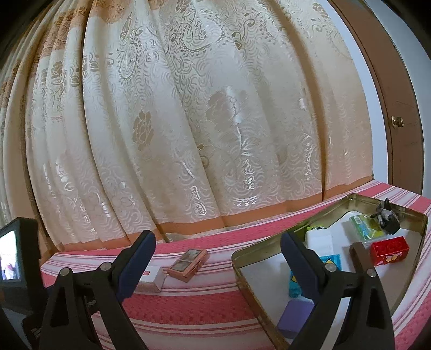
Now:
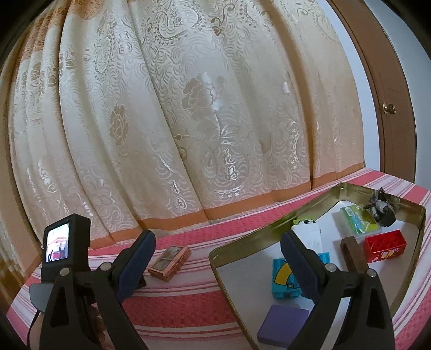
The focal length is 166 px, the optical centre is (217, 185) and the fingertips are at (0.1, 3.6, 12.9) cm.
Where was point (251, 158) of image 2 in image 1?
[269, 169]
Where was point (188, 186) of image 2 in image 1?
[209, 193]
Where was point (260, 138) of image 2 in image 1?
[277, 150]
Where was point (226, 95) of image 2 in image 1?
[248, 109]
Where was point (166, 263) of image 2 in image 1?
[186, 264]
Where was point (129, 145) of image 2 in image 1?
[153, 151]
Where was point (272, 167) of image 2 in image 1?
[287, 178]
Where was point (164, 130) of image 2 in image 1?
[188, 139]
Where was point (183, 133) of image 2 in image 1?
[206, 142]
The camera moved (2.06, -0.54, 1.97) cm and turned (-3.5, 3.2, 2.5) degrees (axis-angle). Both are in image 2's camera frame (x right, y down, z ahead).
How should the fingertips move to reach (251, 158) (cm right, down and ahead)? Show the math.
In image 1: (269, 169)
Lens distortion: small
Without the rotation = (269, 169) rotated by (3.5, -3.2, -2.5) degrees = (258, 157)
Parallax in x = 258 − 251 = 7 px, too small to triangulate
Depth ≈ 32.2 cm
Right of the camera ≈ 6.9 cm
Down from the camera ≈ -5.4 cm
Offset = (right, down, depth) − fingertips = (6.9, -5.4, 32.2) − (0.1, 3.6, 12.9) = (6.8, -9.0, 19.3) cm
If I closed now, would that point be between the fingertips? no
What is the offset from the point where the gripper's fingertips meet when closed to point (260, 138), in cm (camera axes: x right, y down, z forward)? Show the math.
In image 1: (277, 150)
Lens distortion: small
Without the rotation = (277, 150) rotated by (3.5, -3.2, -2.5) degrees = (266, 138)
Parallax in x = 266 − 260 = 6 px, too small to triangulate
Depth ≈ 33.6 cm
Right of the camera ≈ 9.2 cm
Down from the camera ≈ -10.1 cm
Offset = (right, down, depth) − fingertips = (9.2, -10.1, 33.6) − (0.1, 3.6, 12.9) = (9.1, -13.7, 20.7) cm
If I closed now, would that point be between the fingertips? no
